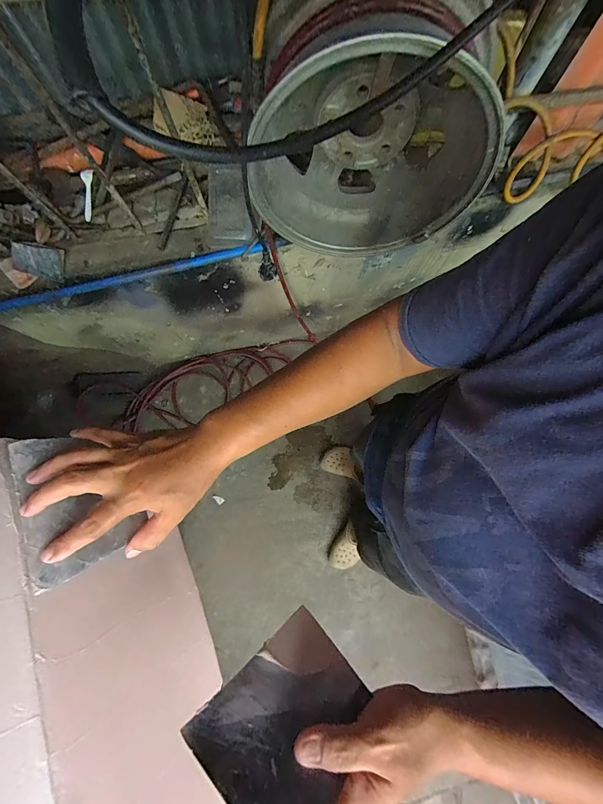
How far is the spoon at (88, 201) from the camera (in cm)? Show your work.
Opposite edges: (86, 169), (86, 222)
Physical size parallel to the image plane ≈ 11.9 cm
Size in pixels = 222 - 169 = 53 px
Focal length ≈ 340 px
Depth = focal length × physical size / size in pixels = 340 × 11.9 / 53 = 76.3 cm
